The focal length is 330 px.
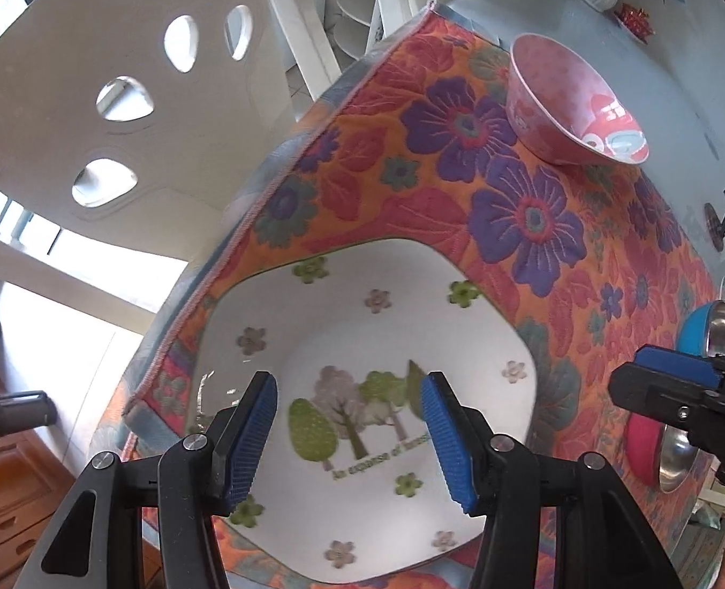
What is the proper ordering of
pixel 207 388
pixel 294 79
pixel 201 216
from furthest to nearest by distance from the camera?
pixel 294 79
pixel 201 216
pixel 207 388

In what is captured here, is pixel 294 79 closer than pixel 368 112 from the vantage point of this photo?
No

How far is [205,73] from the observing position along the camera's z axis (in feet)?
0.65

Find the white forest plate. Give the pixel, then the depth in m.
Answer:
(366, 408), 0.172 m

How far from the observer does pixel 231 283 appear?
0.18 metres

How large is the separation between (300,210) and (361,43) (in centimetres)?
103.0

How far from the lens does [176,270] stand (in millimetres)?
268

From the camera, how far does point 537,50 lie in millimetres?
202

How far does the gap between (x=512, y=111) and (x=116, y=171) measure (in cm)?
31.0

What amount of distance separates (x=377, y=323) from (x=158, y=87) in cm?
22.6

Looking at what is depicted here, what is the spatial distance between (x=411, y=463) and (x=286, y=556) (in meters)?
0.09

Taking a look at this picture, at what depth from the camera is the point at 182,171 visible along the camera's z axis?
22.9cm

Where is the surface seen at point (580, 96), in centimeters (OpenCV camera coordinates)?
(21.5, -19.2, 22.4)

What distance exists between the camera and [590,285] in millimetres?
227

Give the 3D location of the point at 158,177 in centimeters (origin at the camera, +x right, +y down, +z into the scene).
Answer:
(-15.9, -9.3, 21.0)

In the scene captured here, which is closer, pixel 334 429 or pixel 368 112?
pixel 334 429

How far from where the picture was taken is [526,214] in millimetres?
223

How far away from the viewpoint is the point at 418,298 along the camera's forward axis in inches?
6.84
